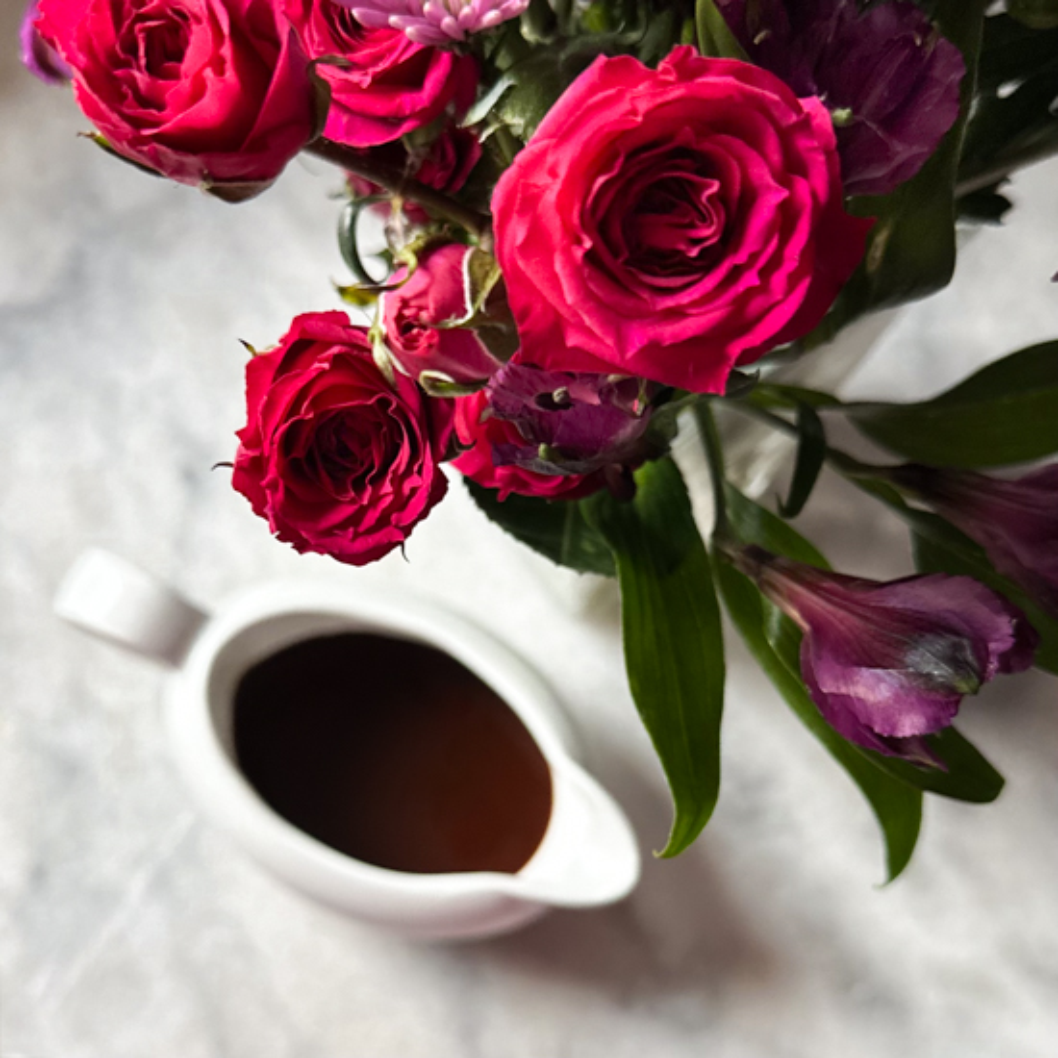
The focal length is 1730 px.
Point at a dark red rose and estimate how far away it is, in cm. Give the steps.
Location: (337, 443)
Edge pixels: (291, 326), (381, 554)
Size in pixels = sqrt((381 - 291)^2 + (554 - 326)^2) = 245 px
Real size: about 4.5 cm
Distance = focal length * real size / size in pixels = 1730 * 4.5 / 245 = 31.8 cm
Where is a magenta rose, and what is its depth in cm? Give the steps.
Location: (674, 220)
Edge pixels: (508, 281), (835, 166)
Size in pixels = sqrt((835 - 508)^2 + (281 - 166)^2) = 347 px
Real size: about 5.5 cm
Distance = focal length * real size / size in pixels = 1730 * 5.5 / 347 = 27.4 cm
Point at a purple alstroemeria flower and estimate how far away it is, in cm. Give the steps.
Location: (891, 647)
Edge pixels: (737, 566), (1026, 666)
Size in pixels = sqrt((1026 - 737)^2 + (666 - 566)^2) = 306 px
Real size: about 5.9 cm
Distance = focal length * real size / size in pixels = 1730 * 5.9 / 306 = 33.4 cm
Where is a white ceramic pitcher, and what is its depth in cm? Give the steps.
Location: (287, 851)
Edge pixels: (68, 579), (622, 897)
Size in pixels = sqrt((622 - 68)^2 + (897 - 579)^2) = 639 px
Real size: about 16.0 cm
Distance = focal length * real size / size in pixels = 1730 * 16.0 / 639 = 43.3 cm
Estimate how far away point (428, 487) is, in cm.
31.1
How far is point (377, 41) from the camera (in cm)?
30.1
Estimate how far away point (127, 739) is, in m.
0.51
